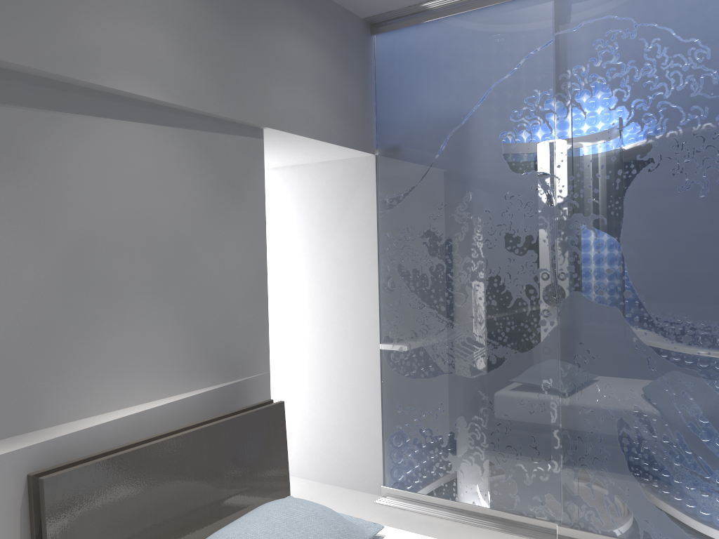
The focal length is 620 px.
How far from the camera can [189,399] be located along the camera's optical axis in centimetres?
236

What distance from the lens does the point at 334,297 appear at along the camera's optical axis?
3.80 meters

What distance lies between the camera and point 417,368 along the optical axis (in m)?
3.48

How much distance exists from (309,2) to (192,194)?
4.11 ft

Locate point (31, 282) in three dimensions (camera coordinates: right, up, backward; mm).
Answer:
(-1009, -40, -1914)

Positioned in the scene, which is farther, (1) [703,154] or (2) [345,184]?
(2) [345,184]

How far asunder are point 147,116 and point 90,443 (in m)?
1.15

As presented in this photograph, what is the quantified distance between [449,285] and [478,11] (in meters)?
1.43

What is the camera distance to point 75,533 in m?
1.78

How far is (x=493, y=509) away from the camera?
325 cm

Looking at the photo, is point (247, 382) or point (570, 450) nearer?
point (247, 382)

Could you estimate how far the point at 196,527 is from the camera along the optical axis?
2.15m

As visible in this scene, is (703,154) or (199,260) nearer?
(199,260)

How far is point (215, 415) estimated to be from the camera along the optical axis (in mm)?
2489

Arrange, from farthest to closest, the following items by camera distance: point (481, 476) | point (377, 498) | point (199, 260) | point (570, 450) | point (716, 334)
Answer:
point (377, 498) > point (481, 476) > point (570, 450) > point (716, 334) > point (199, 260)

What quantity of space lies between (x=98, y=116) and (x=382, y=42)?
191cm

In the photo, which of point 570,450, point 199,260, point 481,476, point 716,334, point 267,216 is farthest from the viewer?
point 267,216

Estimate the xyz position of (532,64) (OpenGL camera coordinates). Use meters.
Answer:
(0.85, 1.01, -3.07)

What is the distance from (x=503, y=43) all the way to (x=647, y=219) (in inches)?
44.8

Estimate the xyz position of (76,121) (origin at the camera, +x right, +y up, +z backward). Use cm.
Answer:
(-93, 49, -205)

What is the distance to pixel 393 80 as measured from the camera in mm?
3503

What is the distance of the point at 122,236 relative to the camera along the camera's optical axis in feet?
7.17

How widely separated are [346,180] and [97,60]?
6.11ft
